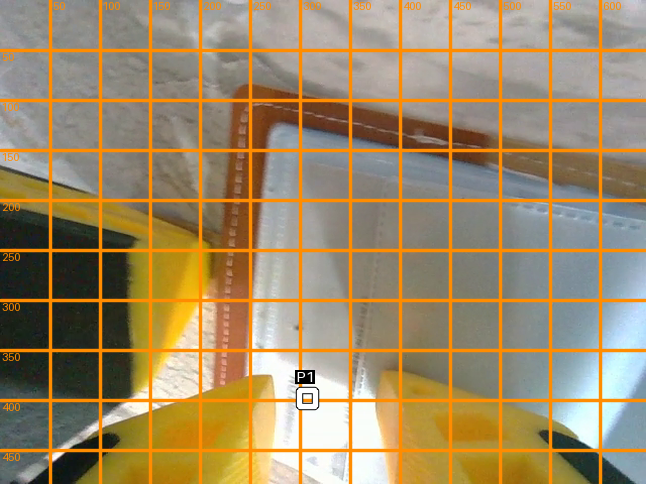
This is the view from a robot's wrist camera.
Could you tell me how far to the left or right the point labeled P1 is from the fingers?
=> 0.6 centimeters to the left
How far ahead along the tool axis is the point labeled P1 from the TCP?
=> Around 1.0 centimeters
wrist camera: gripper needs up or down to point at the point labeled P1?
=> Down
